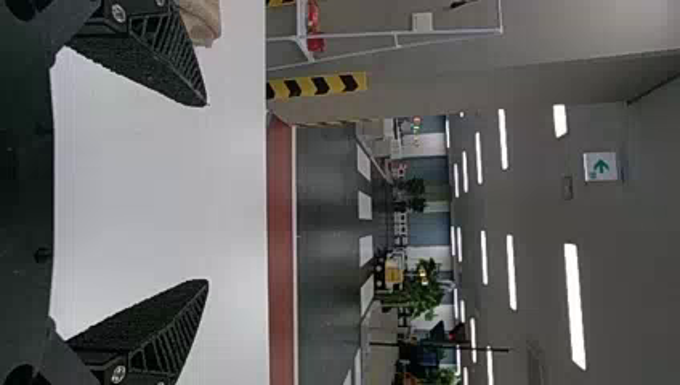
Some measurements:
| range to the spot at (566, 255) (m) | 3.78 |
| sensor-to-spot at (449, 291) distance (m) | 10.82 |
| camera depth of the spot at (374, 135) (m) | 7.05 |
